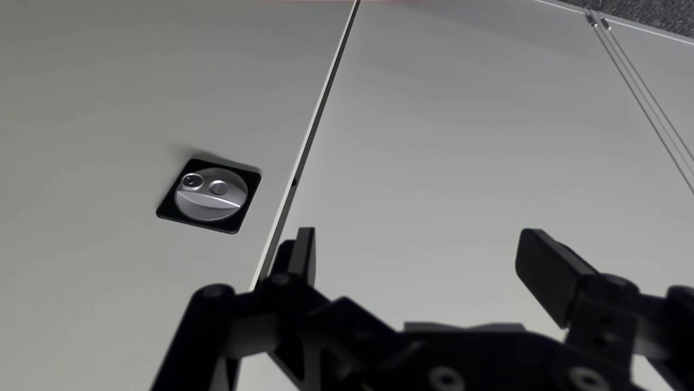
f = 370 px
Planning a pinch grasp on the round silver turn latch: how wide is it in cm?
Maybe 7.5 centimeters.
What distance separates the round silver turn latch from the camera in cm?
The depth is 40.5 centimeters.
